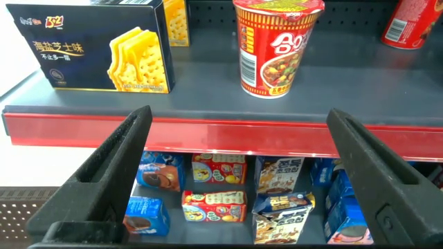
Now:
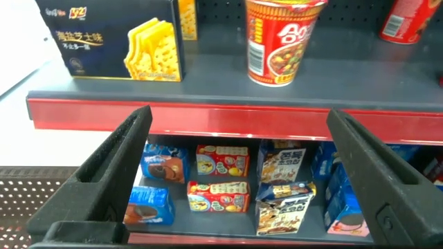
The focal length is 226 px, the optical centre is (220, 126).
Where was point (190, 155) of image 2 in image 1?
[186, 163]
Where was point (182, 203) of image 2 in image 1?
[177, 213]
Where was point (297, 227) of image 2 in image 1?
[296, 238]
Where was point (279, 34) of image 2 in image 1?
[272, 44]
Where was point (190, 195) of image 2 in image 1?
[184, 205]
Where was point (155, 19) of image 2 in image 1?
[138, 28]
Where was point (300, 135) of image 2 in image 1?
[299, 152]
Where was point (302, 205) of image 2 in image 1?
[301, 217]
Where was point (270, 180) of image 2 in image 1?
[268, 189]
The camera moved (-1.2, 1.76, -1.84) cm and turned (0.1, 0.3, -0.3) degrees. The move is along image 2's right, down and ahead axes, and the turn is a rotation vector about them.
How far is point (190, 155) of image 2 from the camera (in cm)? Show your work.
Match in image 1: (186, 163)
Lens distortion: small
Without the rotation = (186, 163) rotated by (-0.1, -0.3, 0.3) degrees = (185, 163)
Shift in y = 163 - 155 = 8 px, too small to triangulate
Depth ~ 62.3 cm
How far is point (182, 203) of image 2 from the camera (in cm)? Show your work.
Match in image 1: (177, 213)
Lens distortion: small
Without the rotation = (177, 213) rotated by (-0.1, -0.3, 0.3) degrees = (175, 213)
Shift in y = 213 - 203 = 10 px
Pixels from centre = 213 - 126 = 87 px
Depth = (focal length * move down - pixels from centre * move ahead) / shift = (226 * 1.76 - 87 * (-1.84)) / 10 = (397.76 - (-160.08)) / 10 = 557.84 / 10 = 55.8 cm
